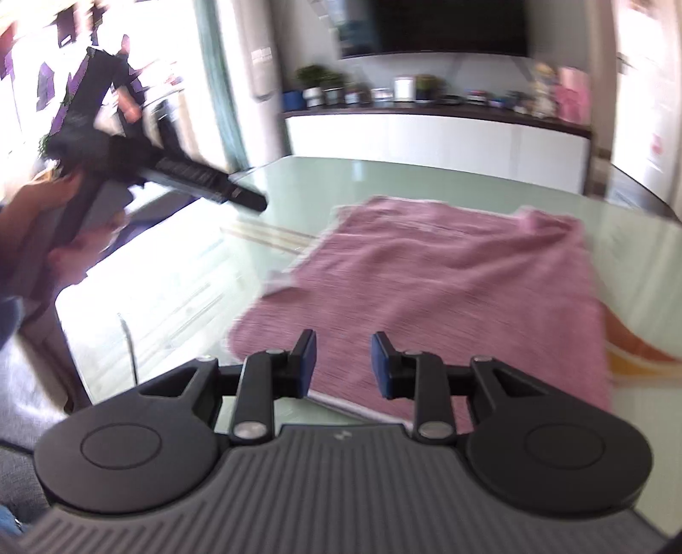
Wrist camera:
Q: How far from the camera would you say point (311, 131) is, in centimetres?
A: 196.4 centimeters.
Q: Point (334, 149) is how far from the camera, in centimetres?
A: 195.1 centimeters.
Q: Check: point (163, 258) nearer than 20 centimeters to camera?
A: No.
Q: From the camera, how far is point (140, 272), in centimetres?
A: 43.8 centimeters.
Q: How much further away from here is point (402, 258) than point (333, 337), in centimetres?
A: 8.0 centimeters.
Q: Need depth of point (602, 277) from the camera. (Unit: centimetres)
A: 28.3 centimeters.
